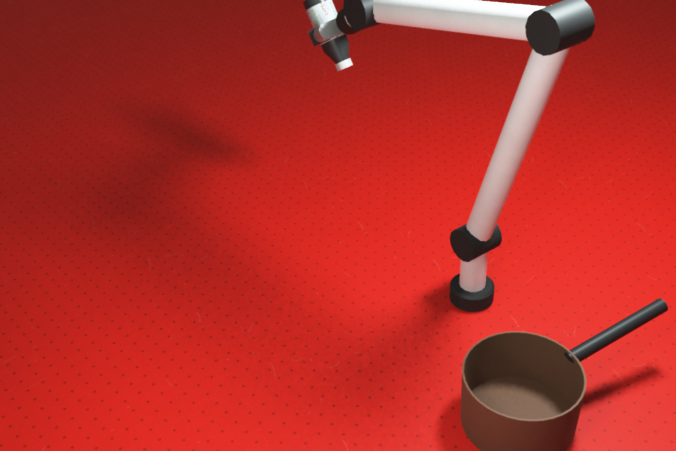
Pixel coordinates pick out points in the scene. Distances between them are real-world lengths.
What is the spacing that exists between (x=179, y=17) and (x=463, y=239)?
1519mm

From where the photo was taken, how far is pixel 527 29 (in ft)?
3.372

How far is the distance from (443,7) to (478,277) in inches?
18.11

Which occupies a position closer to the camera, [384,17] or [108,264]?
[384,17]

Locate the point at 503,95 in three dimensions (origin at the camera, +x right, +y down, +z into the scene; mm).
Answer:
(405, -319, 2013)

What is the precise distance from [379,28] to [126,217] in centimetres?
106.2

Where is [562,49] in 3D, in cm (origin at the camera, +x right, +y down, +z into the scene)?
(27.9, -21.8, 101.7)

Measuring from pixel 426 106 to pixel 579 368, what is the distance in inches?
38.21

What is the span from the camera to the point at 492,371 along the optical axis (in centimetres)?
124.8

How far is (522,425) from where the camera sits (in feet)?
3.551

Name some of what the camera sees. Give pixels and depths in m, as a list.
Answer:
- bottle (336, 44): 1.450 m

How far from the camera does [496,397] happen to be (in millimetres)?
1229

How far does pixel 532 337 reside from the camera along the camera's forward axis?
3.962ft

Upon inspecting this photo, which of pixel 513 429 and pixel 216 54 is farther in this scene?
pixel 216 54

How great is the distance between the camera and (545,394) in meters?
1.229

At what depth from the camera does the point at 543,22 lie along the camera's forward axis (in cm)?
100.2

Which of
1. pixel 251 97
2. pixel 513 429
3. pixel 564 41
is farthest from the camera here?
pixel 251 97

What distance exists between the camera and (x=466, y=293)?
1.374 metres
